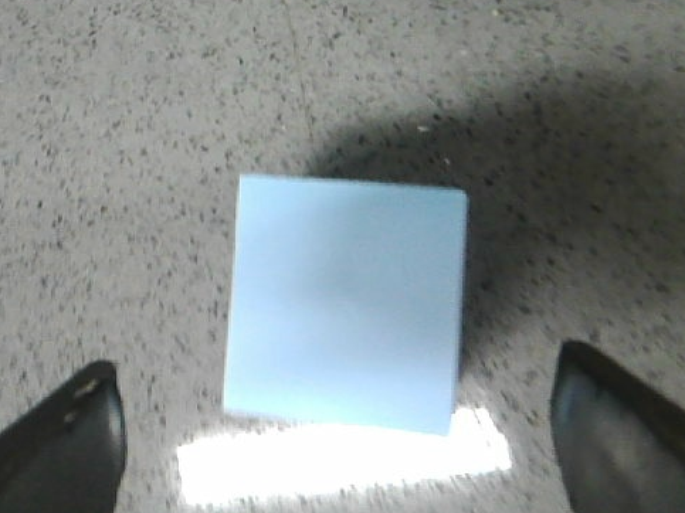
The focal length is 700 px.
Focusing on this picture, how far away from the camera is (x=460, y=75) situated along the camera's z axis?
0.23m

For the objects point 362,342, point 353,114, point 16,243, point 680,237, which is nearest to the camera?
point 362,342

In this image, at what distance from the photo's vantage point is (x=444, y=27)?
0.761 feet

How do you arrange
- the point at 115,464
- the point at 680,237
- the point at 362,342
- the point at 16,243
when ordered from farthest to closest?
the point at 16,243
the point at 680,237
the point at 362,342
the point at 115,464

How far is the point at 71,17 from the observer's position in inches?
10.26

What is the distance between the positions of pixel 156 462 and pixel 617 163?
190mm

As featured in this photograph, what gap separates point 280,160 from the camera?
0.24 metres

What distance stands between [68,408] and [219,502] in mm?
171

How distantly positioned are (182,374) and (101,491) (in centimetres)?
15.5

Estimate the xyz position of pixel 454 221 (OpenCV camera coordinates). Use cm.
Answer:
(2.8, -0.9, 17.5)

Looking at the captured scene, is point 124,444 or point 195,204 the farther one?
point 195,204

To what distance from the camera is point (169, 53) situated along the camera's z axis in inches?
9.95

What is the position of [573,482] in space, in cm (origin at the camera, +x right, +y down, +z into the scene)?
(3.5, 3.4, 11.0)

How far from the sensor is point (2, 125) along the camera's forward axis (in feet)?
0.88

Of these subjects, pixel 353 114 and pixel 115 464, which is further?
pixel 353 114

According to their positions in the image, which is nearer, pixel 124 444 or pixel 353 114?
pixel 124 444

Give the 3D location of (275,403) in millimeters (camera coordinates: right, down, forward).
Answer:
(-17, 38, 185)

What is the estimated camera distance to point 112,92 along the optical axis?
0.26 meters

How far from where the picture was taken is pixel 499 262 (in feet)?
0.76

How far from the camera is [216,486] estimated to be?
25.4cm

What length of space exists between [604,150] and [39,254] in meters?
0.21

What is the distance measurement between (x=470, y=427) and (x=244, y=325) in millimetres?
91

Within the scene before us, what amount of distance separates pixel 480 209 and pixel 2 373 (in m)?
0.19
